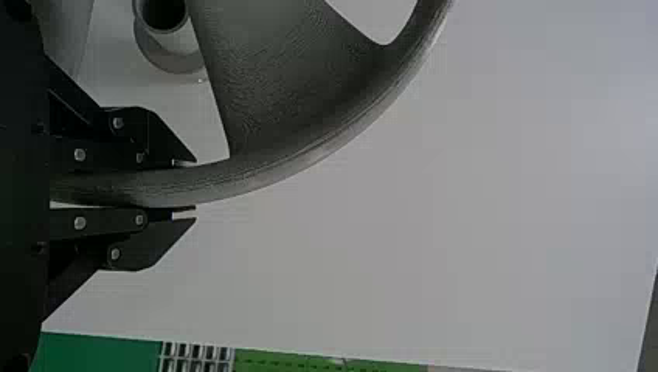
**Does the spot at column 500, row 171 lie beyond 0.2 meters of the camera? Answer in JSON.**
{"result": true}

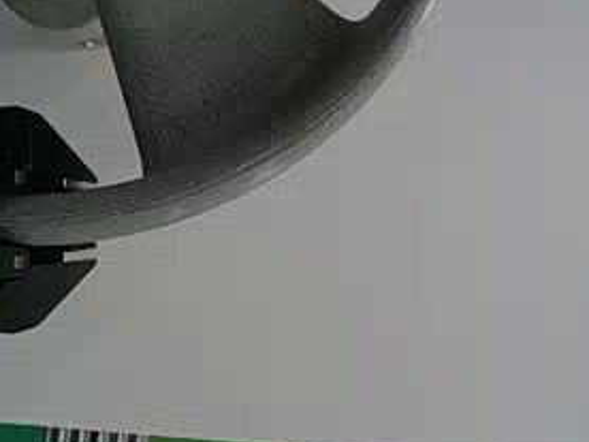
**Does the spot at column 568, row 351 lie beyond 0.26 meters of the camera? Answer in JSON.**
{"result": true}

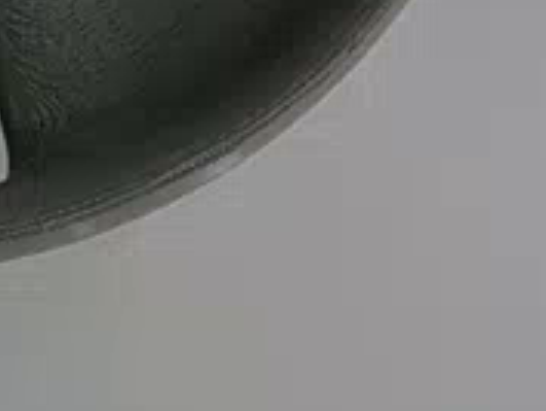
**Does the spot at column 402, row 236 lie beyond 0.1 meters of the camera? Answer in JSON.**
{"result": true}

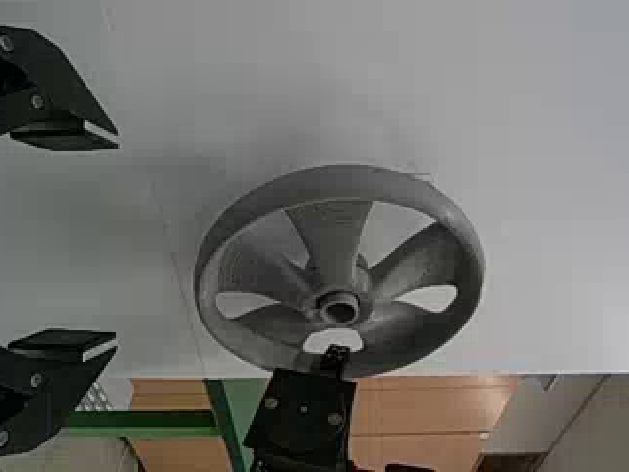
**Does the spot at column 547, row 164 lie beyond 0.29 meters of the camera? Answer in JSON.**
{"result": true}

